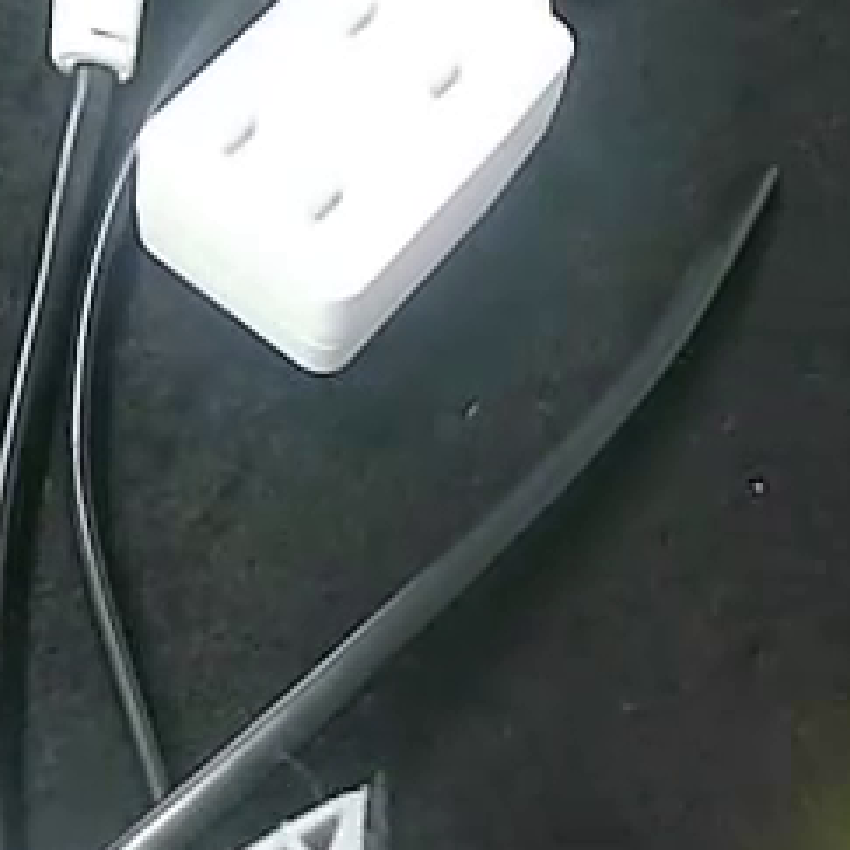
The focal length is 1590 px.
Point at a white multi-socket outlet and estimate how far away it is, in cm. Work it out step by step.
Position in the image: (337, 152)
Endpoints: (251, 29), (467, 228)
Span in the image = √((467 - 251)² + (228 - 29)²) = 294 px
True span ≈ 3.1 cm
Depth = focal length × true span / span in the image = 1590 × 3.1 / 294 = 16.8 cm
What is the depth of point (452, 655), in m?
0.174
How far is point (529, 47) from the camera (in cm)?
18.2
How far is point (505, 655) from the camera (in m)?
0.175
